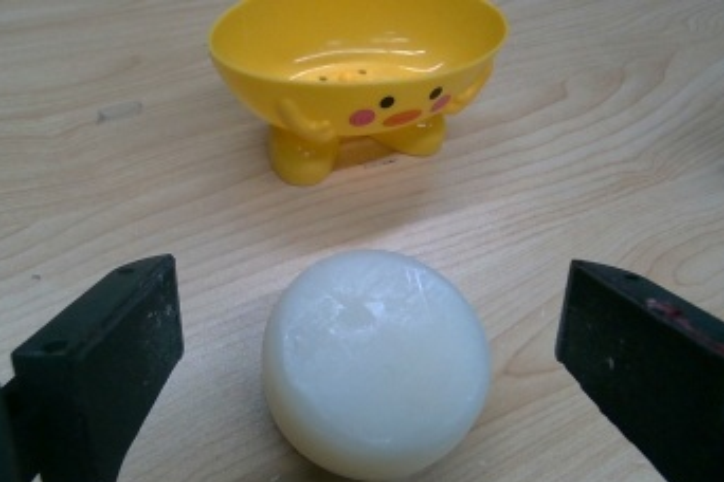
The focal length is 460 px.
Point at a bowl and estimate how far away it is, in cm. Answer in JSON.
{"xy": [358, 66], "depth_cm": 21.7}
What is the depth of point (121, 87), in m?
0.230
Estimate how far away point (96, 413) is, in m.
0.065
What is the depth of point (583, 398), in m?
0.163
